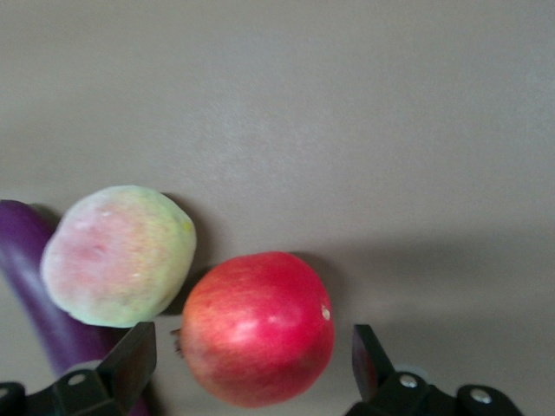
**Compare the depth of point [100, 193] and point [231, 372]; which is closer to the camera?**
Point [231, 372]

**Compare the depth of point [244, 141] and point [355, 342]; which is closer to the camera?**
Point [355, 342]

**Compare the depth of the round red fruit located at [258, 328] and point [341, 234]; which is closer to the camera?**
The round red fruit located at [258, 328]

**How far does point [364, 95] lie from the point of view of this shot?**
20.5 cm

**distance from camera to point [453, 107]?**
19.8 cm

**The round red fruit located at [258, 328] is how far from point [364, 95]?**
14.9 cm

**Estimate the real-world distance between point [244, 141] and point [355, 342].**
13.7 cm

